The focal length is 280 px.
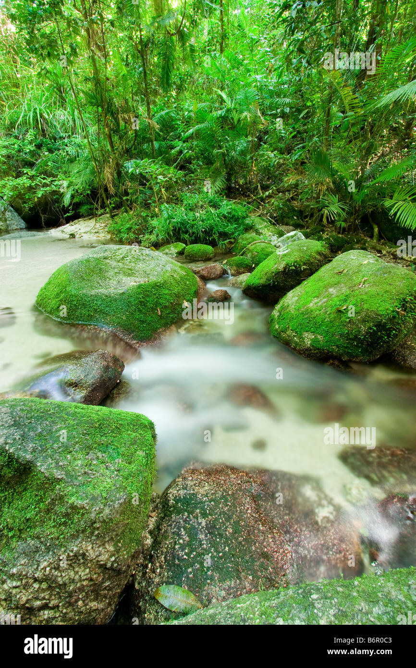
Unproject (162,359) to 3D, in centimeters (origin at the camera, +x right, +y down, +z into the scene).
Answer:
(-58, 33, 361)

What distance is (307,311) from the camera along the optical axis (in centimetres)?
350

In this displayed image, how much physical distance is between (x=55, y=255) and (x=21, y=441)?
24.0ft

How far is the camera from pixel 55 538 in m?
1.29

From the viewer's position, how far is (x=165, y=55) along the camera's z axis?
7090 millimetres

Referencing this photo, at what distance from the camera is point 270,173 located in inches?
316

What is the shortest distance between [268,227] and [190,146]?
3.40 metres

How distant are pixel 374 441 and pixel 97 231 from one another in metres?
10.3

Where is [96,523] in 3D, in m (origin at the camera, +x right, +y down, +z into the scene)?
(-0.53, 0.90, 1.35)

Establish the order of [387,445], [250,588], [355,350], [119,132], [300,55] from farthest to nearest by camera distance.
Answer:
[119,132], [300,55], [355,350], [387,445], [250,588]

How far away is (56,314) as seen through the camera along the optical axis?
402 centimetres

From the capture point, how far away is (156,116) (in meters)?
7.94

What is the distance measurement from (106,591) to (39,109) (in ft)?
49.9

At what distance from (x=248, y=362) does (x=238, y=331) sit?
0.75 metres

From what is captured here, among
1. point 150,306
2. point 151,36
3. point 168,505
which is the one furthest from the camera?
point 151,36

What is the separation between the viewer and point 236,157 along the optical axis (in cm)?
770

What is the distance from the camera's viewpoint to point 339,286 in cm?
342

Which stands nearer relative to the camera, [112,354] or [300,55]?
[112,354]

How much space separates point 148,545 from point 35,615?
0.61 meters

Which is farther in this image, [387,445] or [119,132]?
[119,132]

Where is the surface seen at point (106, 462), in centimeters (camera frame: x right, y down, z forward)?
(-58, 73, 160)

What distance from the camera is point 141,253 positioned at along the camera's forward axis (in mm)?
4516

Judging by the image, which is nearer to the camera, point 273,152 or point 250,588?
point 250,588
